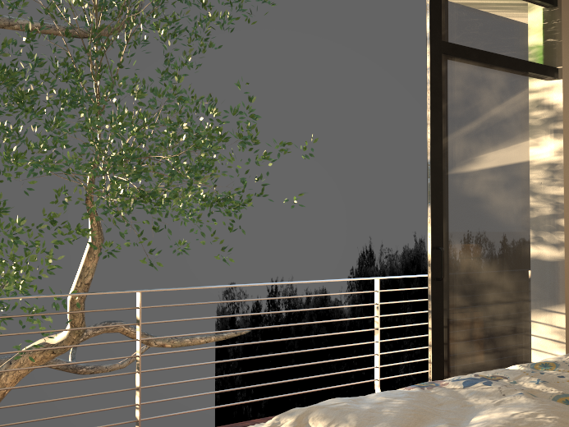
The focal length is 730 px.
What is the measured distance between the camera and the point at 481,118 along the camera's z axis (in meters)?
3.81

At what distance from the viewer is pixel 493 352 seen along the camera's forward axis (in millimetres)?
3825

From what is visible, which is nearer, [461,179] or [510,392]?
[510,392]

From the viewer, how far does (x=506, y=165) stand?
154 inches

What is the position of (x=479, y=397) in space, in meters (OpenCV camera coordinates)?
(0.57, 0.54, 2.08)

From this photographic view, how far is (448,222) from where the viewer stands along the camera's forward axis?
3.65 metres

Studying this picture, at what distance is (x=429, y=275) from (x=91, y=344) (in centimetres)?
172

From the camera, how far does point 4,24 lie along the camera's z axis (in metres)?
10.5

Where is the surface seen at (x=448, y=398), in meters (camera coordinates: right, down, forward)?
(0.48, 0.54, 2.10)

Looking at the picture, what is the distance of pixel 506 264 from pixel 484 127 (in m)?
0.76

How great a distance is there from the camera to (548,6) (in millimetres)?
4169

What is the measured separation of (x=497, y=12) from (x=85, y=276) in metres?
6.30

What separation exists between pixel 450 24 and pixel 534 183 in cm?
106

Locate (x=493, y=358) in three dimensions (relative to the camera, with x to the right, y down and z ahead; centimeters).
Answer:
(112, 78, 383)

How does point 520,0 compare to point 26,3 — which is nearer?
point 520,0

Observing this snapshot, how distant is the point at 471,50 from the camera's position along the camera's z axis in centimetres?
377

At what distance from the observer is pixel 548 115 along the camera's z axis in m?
4.15

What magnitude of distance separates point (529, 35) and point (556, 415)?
285cm

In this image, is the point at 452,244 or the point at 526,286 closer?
the point at 452,244

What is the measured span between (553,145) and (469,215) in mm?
859

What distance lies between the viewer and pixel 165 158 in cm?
715

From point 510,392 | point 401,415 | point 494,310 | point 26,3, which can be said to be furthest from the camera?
point 26,3

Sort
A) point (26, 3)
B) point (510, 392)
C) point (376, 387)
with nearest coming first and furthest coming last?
point (510, 392) < point (376, 387) < point (26, 3)
